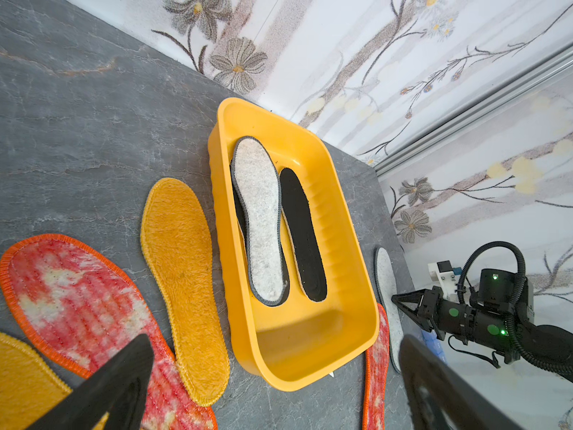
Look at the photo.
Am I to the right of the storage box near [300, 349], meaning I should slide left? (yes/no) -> No.
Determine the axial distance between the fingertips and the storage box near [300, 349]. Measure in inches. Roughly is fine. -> 6
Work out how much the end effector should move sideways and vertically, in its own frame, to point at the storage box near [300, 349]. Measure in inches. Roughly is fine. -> right 1, down 9
